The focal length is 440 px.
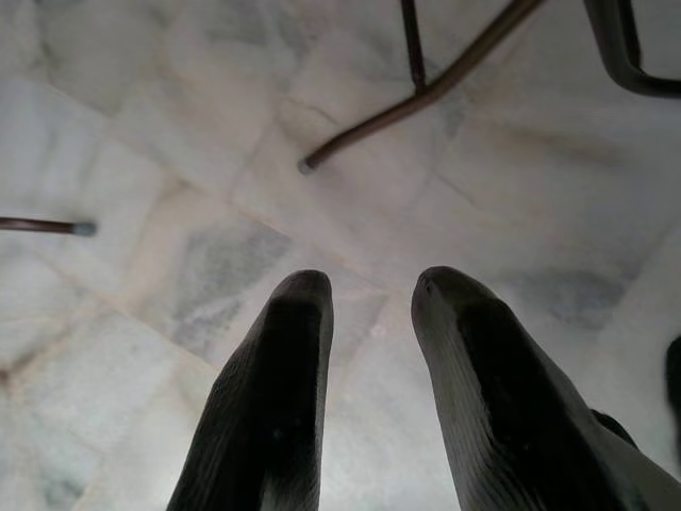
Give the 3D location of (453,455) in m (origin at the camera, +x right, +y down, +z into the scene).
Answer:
(0.019, 0.036, 0.076)

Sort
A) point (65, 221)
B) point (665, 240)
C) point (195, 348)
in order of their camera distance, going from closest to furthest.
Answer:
point (665, 240)
point (195, 348)
point (65, 221)

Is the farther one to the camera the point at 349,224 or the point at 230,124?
the point at 230,124

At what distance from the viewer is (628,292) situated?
23.46 inches

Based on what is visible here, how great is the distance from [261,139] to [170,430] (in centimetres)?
50.9

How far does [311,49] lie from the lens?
30.11 inches

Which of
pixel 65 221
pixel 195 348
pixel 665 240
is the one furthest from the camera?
pixel 65 221

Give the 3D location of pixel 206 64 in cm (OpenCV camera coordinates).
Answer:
(-25.7, -35.4, 80.8)

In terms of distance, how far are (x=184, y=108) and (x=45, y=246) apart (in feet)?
1.234

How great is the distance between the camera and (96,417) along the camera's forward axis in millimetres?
747

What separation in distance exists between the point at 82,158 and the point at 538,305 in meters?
0.847

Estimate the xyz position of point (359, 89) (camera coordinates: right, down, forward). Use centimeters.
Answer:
(2.4, -26.9, 71.2)

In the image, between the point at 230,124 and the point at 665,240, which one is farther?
the point at 230,124

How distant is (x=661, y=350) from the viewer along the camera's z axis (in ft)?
1.910

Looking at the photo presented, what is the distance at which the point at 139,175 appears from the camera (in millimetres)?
801

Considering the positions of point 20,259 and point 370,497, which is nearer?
point 370,497

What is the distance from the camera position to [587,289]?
0.606 m

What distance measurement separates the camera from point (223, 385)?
0.066 meters

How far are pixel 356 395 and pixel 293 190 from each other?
1.105 ft

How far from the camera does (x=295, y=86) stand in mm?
754

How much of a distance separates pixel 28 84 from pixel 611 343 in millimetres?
1126

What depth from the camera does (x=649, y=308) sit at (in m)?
0.589

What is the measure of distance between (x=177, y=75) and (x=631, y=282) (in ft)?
2.742
